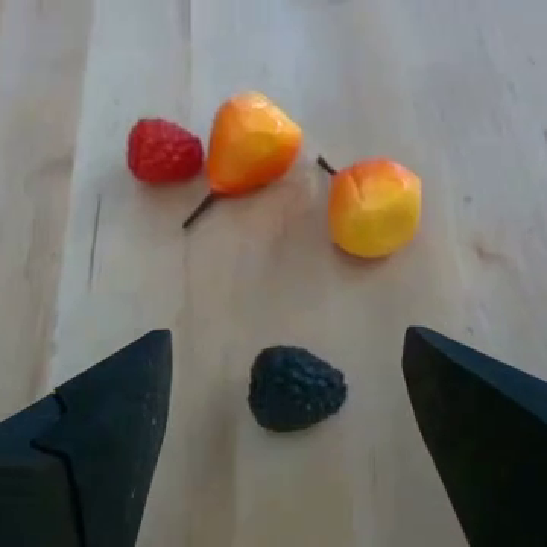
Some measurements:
**Question:** What width must the gripper clear to close on the dark berry?
**Answer:** 1.1 inches

**Question:** Depth to the dark berry, please.
**Answer:** 5.2 inches

